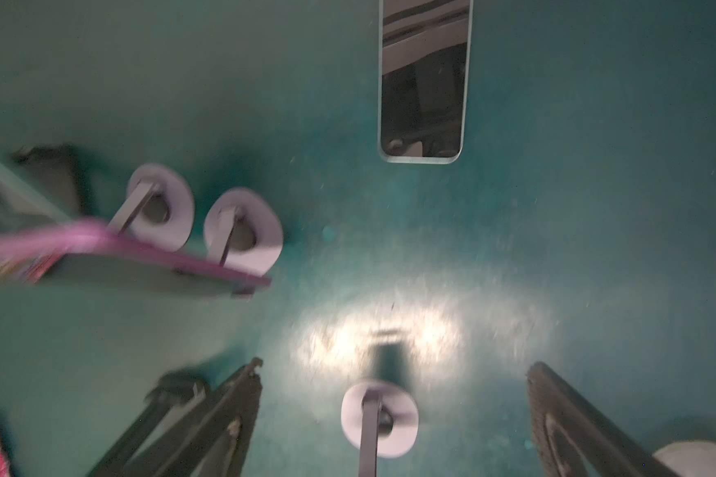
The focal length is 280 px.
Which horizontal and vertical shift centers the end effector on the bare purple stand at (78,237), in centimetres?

12.4 to the left; 3.4 up

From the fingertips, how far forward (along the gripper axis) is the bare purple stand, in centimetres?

3.5

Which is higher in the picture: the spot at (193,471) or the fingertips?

the fingertips

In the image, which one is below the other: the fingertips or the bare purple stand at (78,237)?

the fingertips

